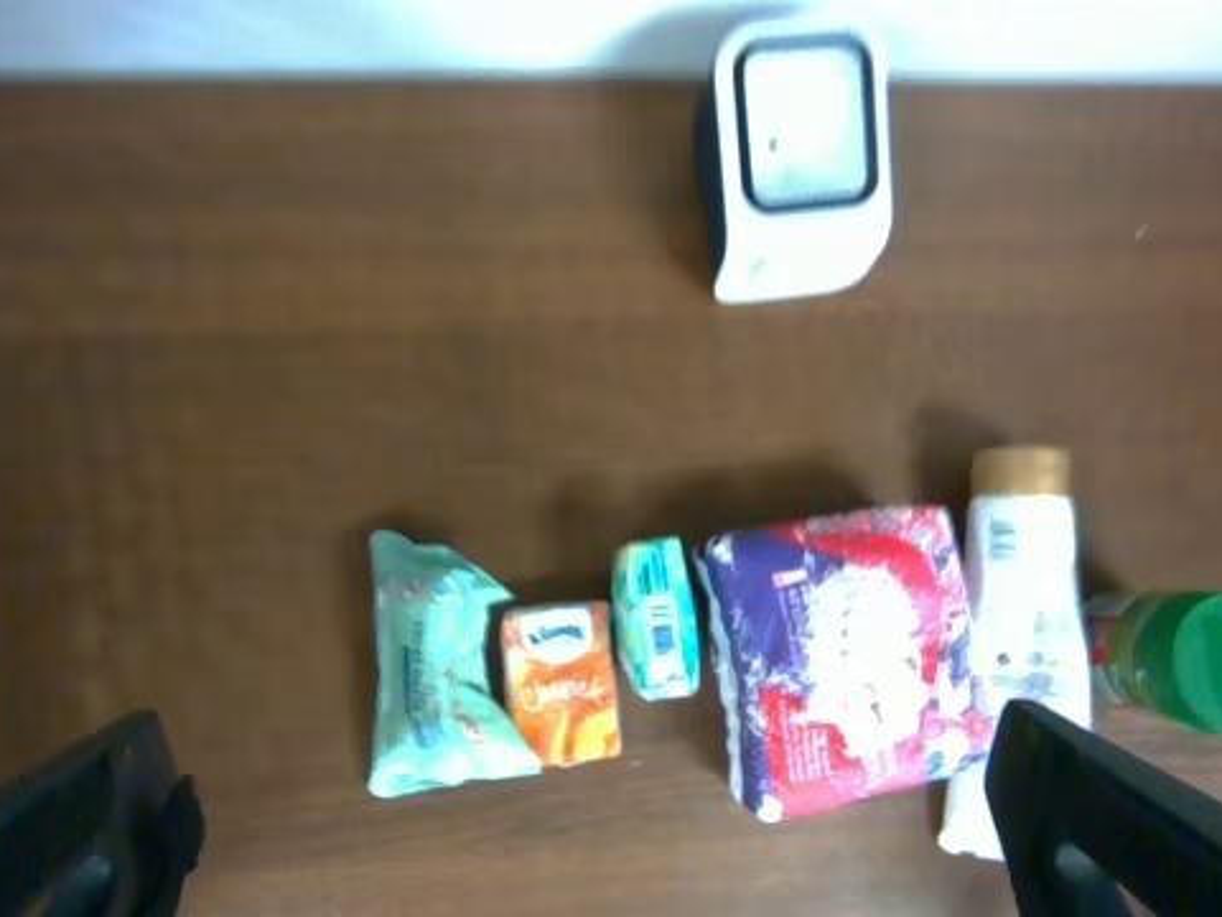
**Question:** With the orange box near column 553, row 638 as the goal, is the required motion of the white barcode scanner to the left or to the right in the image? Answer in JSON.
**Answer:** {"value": "left"}

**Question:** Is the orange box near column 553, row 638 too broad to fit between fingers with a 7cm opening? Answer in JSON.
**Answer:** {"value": false}

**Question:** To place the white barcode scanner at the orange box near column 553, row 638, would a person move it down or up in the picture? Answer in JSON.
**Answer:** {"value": "down"}

